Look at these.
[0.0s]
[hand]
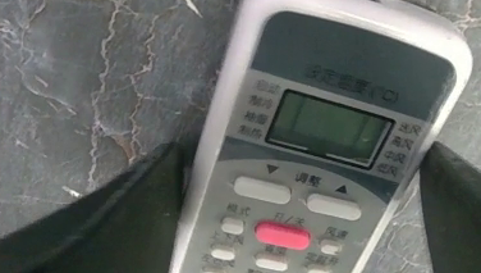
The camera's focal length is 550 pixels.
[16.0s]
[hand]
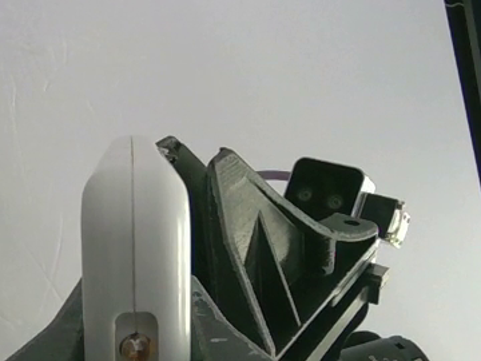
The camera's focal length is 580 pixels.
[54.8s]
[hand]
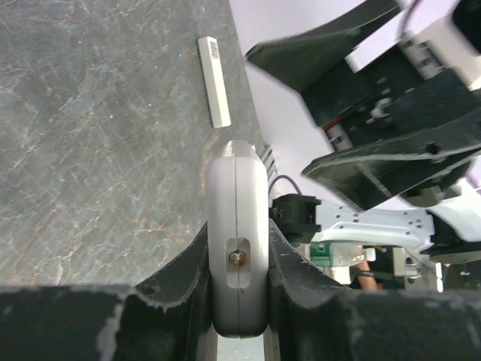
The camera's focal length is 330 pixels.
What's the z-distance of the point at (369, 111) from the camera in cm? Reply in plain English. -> Maybe 25.6cm.
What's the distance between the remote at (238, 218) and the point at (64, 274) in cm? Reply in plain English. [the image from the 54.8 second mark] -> Close to 25.5cm.
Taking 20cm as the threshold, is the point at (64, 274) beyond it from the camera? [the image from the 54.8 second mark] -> yes
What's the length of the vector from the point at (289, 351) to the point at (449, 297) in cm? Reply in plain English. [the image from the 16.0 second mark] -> Roughly 79.2cm in a straight line.
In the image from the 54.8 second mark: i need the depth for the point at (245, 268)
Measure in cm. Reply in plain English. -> It's 8.8cm away.
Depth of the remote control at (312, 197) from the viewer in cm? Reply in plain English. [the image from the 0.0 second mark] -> That's 13.8cm.
